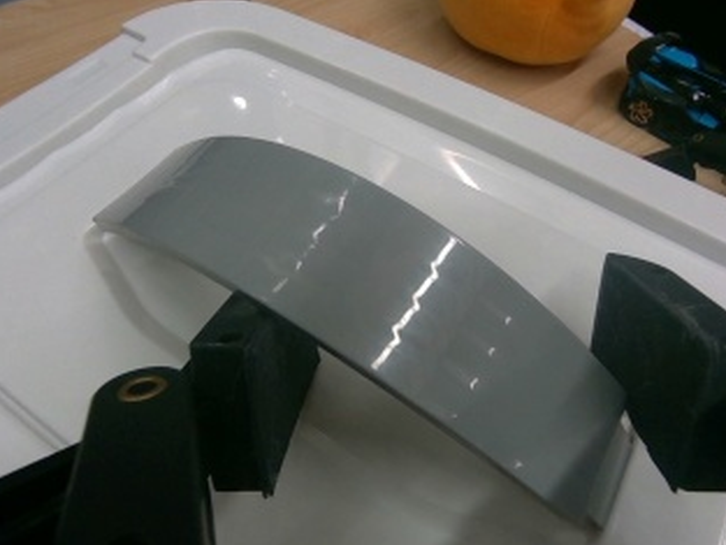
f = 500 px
Prompt: Please compare the point at column 126, row 161 and the arched grey handle at column 383, row 309 and say which is nearer to the camera.
Response: the arched grey handle at column 383, row 309

Prompt: Say how far the point at column 339, row 279 is from the point at column 543, row 77. Say it as you would aloud.
Response: thirty-four centimetres

Prompt: What's the camera depth reading for the point at column 339, row 279? Say it as you would aloud.
Response: eight centimetres

